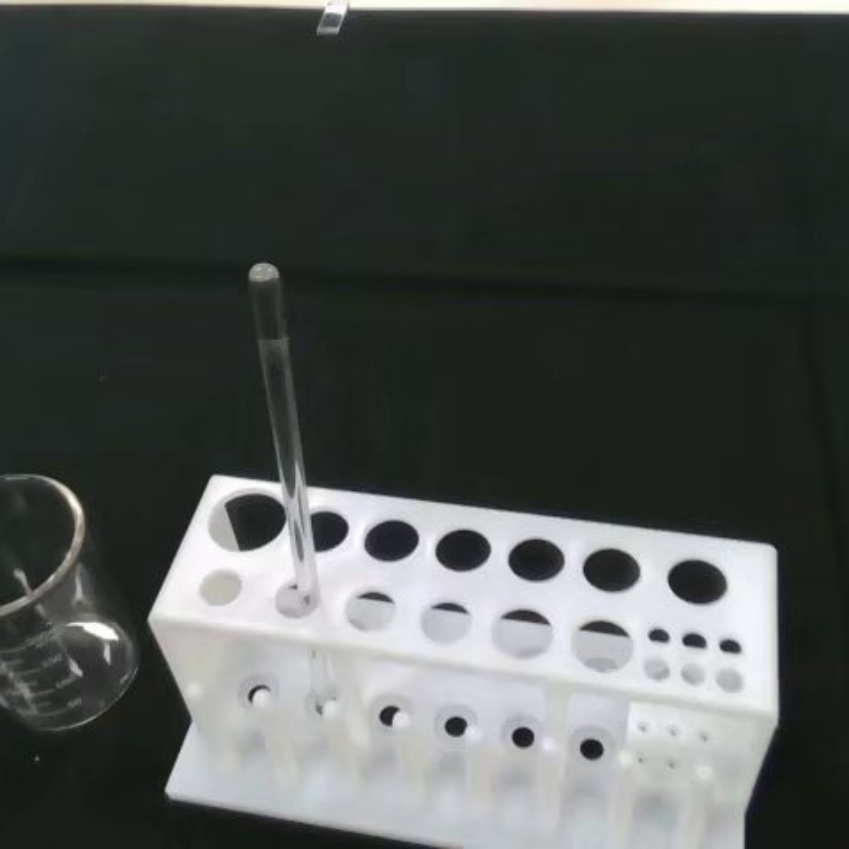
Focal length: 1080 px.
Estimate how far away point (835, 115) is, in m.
0.74
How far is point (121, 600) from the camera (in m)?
0.47
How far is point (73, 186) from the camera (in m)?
0.74
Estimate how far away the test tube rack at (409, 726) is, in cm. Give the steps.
Actual span ~ 22.6 cm
Edge pixels: (158, 639), (776, 715)
Apparent span = sqrt((776 - 158)**2 + (715 - 639)**2) = 623 px
Depth = focal length * actual span / apparent span = 1080 * 22.6 / 623 = 39.2 cm
